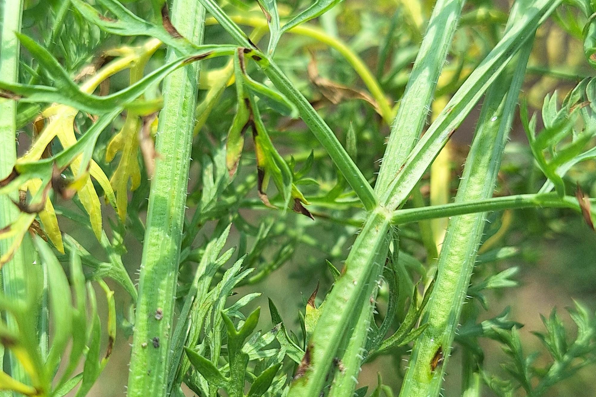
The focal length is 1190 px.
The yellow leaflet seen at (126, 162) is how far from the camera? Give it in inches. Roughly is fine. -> 7 inches
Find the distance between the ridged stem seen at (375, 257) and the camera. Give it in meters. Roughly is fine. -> 0.15 meters
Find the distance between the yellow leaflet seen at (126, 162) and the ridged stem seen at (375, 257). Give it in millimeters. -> 38 millimeters
